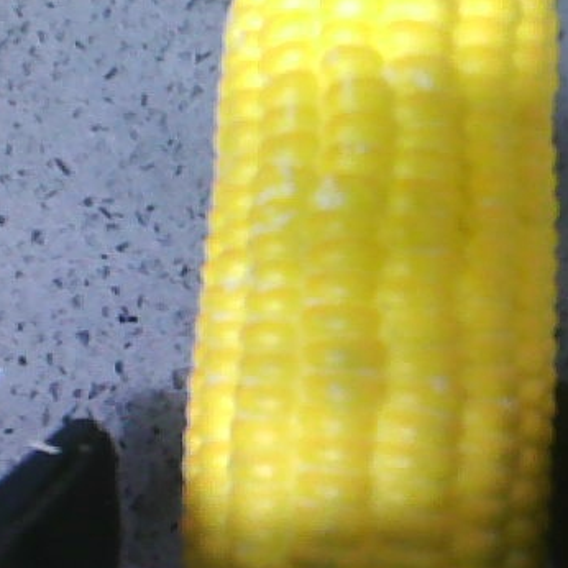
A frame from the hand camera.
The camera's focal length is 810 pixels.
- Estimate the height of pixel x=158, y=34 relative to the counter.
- Its height is 0.0 in.
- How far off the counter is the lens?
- It's 5.5 in up.
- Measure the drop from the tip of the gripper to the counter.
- The drop is 0.8 in.
